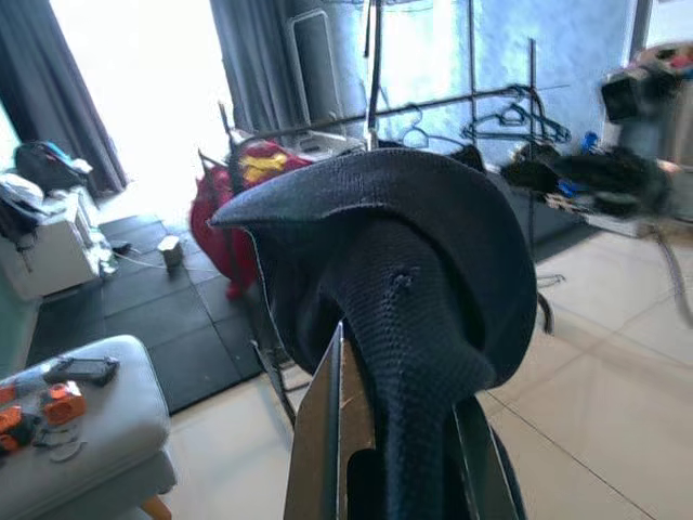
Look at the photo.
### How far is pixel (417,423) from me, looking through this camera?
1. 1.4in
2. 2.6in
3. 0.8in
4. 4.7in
2

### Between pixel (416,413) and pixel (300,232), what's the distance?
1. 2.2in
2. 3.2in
1

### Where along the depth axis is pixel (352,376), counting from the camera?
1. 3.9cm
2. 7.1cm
2

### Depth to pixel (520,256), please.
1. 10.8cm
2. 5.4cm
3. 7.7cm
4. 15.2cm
1

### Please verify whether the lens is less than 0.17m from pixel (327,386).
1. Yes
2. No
1

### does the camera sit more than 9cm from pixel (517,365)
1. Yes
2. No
1

